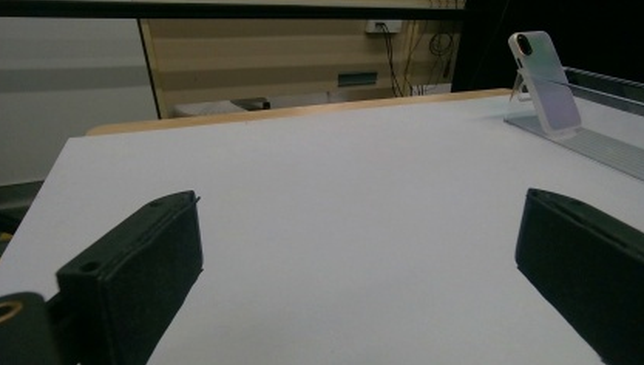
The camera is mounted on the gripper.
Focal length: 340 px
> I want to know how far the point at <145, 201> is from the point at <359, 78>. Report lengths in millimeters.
1486mm
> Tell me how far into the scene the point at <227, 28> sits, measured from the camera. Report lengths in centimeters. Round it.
131cm
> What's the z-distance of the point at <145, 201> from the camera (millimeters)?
279mm
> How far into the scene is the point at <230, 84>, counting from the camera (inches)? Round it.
56in
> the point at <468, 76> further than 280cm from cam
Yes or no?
no
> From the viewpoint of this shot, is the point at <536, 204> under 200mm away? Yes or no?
yes
